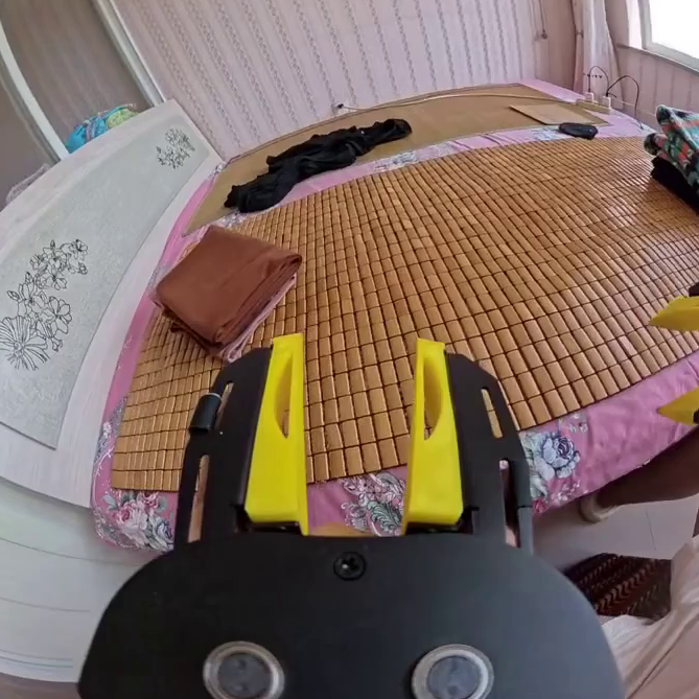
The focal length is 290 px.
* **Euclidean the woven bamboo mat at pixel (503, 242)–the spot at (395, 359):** 0.33 m
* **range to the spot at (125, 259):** 0.77 m
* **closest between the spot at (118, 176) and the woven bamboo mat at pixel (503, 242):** the woven bamboo mat at pixel (503, 242)
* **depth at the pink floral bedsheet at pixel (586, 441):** 0.29 m
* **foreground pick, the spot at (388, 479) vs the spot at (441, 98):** the spot at (388, 479)
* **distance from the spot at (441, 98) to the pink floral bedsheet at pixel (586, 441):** 1.73 m
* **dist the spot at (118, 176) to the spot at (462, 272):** 1.18 m
